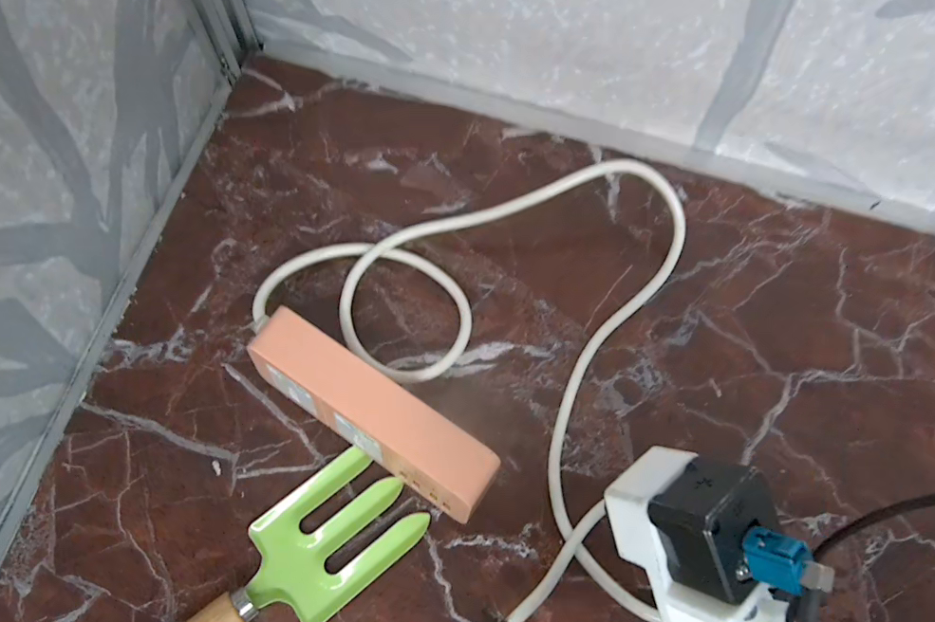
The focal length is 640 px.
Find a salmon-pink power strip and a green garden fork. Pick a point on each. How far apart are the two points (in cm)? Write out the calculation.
Salmon-pink power strip: pixel (446, 465), depth ≈ 34.9 cm
Green garden fork: pixel (294, 579), depth ≈ 36.6 cm
Difference in the image plane ≈ 11.0 cm
Depth difference = 36.6 - 34.9 = 1.7 cm
Straight-line distance = √(difference in the image plane² + depth difference²) = √(11.0² + 1.7²) = 11.1 cm
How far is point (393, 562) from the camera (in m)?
0.37
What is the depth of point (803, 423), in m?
0.42
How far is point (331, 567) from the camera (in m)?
0.37
